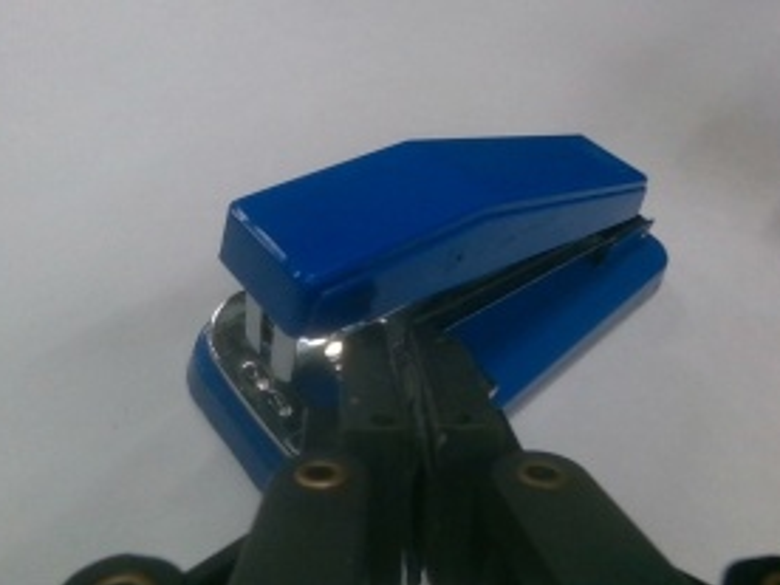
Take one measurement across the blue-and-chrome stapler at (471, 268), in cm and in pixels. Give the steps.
Physical span ≈ 11.8 cm
Edges: (193, 359), (637, 214)
Span in pixels = √((637 − 193)² + (359 − 214)²) = 467 px
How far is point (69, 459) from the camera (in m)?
0.129
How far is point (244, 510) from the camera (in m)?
0.126
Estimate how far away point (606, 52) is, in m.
0.278
